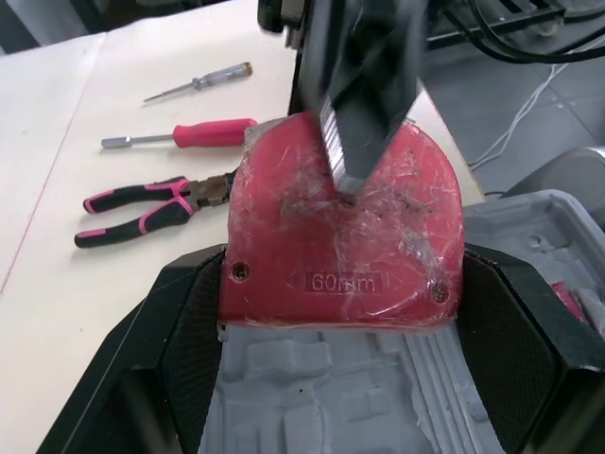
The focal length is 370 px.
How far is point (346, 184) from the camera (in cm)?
8.5
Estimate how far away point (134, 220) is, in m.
0.296
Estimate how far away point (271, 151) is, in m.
0.093
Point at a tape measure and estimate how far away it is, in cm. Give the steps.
Position in the image: (312, 236)
Edge pixels: (230, 215), (464, 232)
Size in the image = √((464 − 230)² + (232 − 215)²) = 235 px
Actual size ≈ 5.6 cm
Depth = focal length × actual size / size in the image = 370 × 5.6 / 235 = 8.8 cm
